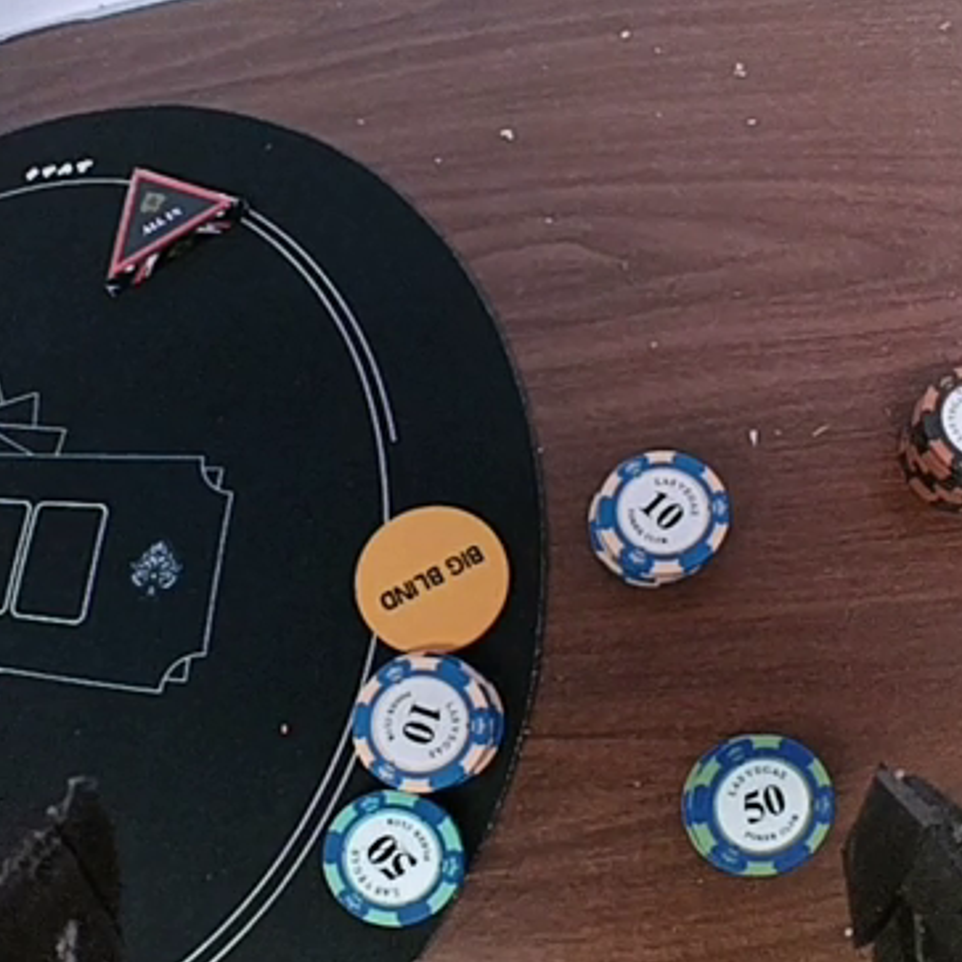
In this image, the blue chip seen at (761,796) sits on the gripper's right.
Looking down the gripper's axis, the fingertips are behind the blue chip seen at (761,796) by 0.090 m.
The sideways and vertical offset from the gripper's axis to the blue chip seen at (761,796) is 0.075 m to the right and 0.107 m down.
